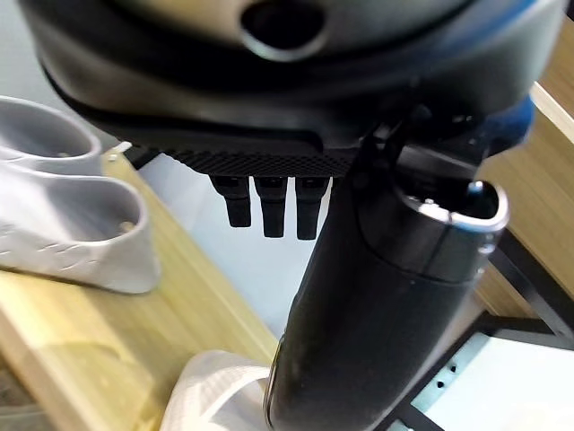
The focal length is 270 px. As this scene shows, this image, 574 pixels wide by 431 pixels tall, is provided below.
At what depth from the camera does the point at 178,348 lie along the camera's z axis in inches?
9.84

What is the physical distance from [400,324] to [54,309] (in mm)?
207

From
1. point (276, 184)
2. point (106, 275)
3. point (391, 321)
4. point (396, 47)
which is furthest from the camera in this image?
point (106, 275)

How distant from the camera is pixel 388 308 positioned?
0.061 m

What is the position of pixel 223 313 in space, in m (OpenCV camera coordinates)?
(-0.102, 0.114, 0.361)

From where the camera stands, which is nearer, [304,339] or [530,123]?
[530,123]

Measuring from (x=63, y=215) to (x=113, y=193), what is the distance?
0.056m

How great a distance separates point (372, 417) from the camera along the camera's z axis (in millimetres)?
84

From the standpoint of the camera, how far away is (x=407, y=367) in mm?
70

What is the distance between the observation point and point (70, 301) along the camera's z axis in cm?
18.5

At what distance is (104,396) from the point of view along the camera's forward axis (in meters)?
0.153

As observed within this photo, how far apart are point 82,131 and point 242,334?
29.2cm

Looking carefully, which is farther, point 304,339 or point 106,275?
point 106,275

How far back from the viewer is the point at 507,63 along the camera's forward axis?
4.5 cm

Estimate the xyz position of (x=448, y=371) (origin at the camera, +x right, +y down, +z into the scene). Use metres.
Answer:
(0.286, 0.277, 0.528)

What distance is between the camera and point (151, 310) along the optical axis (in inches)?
10.21

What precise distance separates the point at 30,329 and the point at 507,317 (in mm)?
675

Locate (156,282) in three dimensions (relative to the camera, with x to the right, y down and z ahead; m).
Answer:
(-0.155, 0.059, 0.295)

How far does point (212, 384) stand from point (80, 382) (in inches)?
2.81

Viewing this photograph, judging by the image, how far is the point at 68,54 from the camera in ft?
0.145

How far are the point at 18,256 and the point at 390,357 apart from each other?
0.686ft

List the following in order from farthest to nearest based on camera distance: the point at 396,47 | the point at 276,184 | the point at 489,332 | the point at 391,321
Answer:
the point at 489,332, the point at 276,184, the point at 391,321, the point at 396,47

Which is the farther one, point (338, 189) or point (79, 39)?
point (338, 189)
